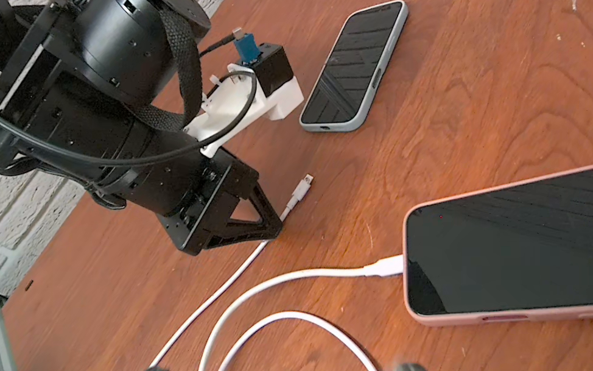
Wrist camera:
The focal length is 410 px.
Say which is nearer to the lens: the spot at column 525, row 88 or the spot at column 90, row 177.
the spot at column 90, row 177
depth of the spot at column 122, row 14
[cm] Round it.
approx. 20 cm
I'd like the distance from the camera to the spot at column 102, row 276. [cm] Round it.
approx. 50 cm
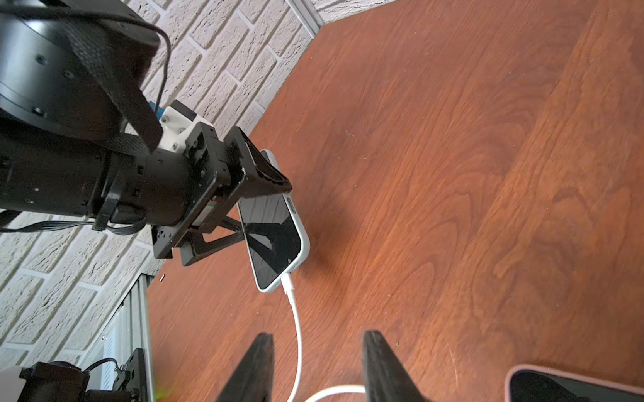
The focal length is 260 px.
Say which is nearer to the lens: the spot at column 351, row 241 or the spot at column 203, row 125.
the spot at column 203, row 125
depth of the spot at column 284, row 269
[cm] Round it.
approx. 25 cm
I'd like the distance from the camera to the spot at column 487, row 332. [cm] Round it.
approx. 17 cm
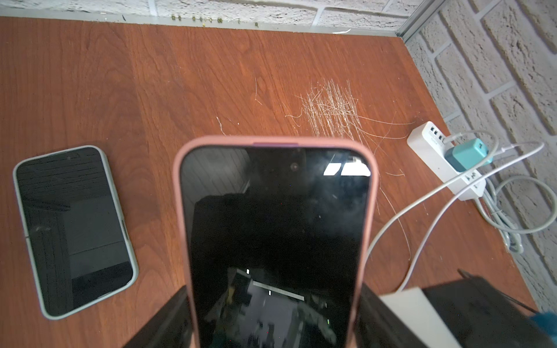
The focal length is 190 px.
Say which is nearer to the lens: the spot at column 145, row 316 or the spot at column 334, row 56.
the spot at column 145, row 316
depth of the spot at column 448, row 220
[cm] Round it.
approx. 36 cm
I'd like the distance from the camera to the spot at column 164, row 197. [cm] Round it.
approx. 23 cm
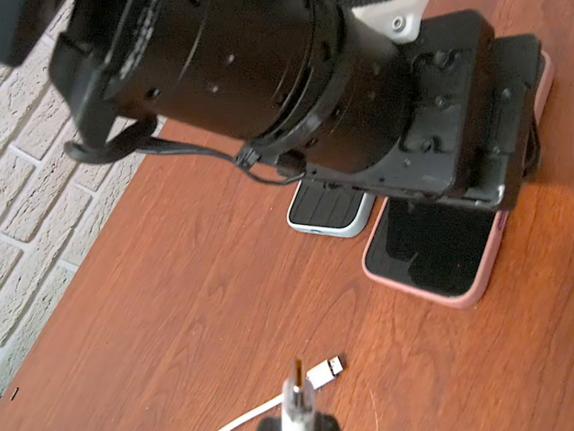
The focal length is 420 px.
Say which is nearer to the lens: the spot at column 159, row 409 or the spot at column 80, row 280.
the spot at column 159, row 409
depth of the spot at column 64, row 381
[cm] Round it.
approx. 49 cm
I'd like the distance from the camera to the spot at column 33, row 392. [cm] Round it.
approx. 54 cm
